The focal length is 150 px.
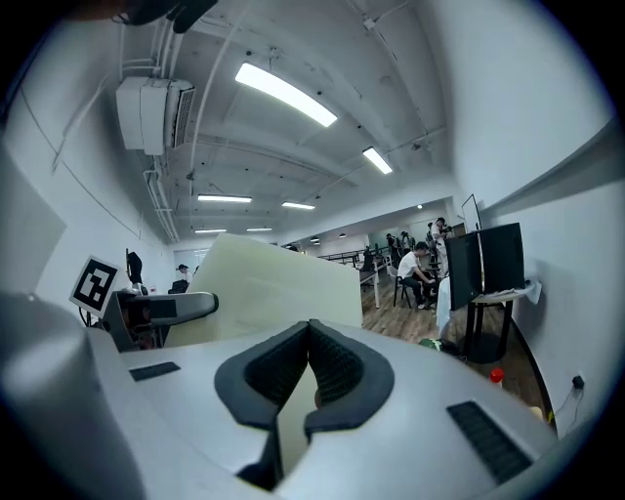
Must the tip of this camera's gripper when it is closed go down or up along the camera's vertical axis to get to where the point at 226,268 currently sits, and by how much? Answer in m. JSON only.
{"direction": "up", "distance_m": 0.024}

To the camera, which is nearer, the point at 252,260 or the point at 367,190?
the point at 252,260

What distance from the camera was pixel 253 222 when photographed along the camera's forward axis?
5.518 meters

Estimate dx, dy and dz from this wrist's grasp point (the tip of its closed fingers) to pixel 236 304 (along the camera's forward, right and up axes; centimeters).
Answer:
(6.1, -8.5, -1.9)

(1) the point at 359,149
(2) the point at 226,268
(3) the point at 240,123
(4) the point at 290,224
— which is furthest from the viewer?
(4) the point at 290,224

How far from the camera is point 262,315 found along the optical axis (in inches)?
6.62

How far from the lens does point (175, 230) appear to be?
3627 millimetres

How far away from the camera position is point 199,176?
293.2 cm

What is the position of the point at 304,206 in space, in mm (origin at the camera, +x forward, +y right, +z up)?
(4425, -181, 1239)

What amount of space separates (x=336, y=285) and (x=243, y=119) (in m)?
2.736

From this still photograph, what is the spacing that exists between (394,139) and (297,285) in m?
3.558

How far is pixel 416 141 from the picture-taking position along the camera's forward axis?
2.015 m

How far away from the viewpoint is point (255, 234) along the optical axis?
214.66 inches

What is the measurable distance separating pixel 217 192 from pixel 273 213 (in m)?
2.287

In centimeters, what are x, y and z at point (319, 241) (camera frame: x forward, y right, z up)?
(613.5, 40.6, 21.7)

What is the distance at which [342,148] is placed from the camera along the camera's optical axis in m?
2.864

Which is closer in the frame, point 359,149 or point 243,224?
point 359,149

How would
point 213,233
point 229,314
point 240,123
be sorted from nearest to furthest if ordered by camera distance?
point 229,314 → point 240,123 → point 213,233

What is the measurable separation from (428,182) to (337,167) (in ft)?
8.126

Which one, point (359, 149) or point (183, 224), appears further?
point (183, 224)

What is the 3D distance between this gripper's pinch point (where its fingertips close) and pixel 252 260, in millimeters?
127

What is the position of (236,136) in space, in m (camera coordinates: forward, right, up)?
(1.992, -1.235, 1.869)

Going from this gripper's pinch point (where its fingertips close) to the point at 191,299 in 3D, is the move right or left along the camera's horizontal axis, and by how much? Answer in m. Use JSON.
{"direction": "left", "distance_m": 0.131}

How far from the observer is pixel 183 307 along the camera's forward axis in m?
0.129

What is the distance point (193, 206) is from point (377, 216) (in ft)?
19.989

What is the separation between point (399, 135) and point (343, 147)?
1211 millimetres

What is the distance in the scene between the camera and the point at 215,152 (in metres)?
2.383
